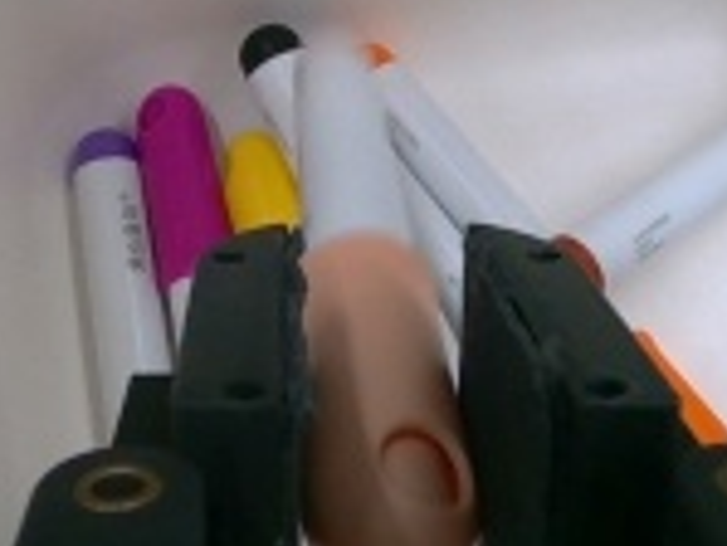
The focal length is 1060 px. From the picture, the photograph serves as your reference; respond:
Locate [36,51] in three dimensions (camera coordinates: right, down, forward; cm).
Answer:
(-6.4, -4.4, 20.3)

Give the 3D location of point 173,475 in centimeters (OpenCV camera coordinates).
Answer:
(-1.2, 1.3, 6.9)

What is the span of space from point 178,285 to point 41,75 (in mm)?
51

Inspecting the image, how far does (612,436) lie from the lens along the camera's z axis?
73mm

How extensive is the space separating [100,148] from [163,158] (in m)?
0.02

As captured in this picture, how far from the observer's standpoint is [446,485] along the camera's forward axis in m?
0.09

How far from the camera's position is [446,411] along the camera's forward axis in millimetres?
93

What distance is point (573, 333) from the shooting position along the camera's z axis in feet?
0.27

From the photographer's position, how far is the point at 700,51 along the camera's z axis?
260 millimetres

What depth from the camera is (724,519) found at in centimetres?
6.7

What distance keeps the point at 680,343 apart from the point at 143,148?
0.406 feet

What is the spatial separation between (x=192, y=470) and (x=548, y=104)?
199 millimetres

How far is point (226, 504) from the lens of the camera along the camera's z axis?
0.238 ft

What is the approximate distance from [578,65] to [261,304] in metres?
0.19

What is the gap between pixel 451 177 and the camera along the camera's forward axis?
22.1 centimetres

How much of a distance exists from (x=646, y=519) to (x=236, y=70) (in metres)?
0.18

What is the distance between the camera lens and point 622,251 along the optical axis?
23.0 centimetres

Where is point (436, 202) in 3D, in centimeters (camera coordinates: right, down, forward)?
(1.5, -1.5, 22.4)
